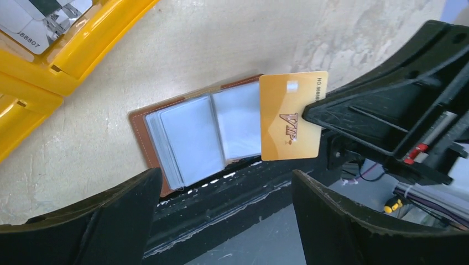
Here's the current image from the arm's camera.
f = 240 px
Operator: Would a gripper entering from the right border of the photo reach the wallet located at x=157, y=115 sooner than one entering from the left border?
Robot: no
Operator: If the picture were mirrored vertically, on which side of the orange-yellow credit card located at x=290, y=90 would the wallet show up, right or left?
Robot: left
